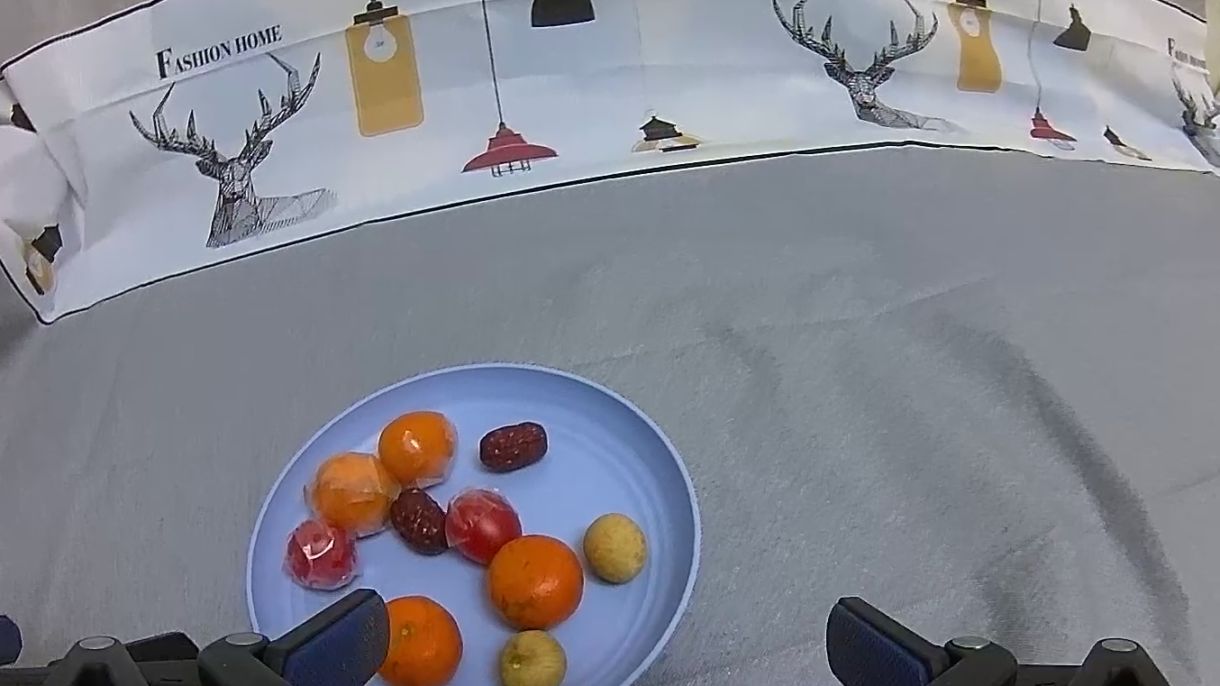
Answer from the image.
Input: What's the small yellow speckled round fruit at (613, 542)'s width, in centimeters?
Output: 2.6 cm
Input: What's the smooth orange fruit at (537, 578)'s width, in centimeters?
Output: 3.8 cm
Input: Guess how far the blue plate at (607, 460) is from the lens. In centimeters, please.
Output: 32.3 cm
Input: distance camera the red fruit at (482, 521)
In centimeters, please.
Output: 28.1 cm
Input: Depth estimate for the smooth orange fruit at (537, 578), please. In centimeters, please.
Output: 25.6 cm
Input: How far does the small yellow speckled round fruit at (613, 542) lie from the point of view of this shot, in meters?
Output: 0.275 m
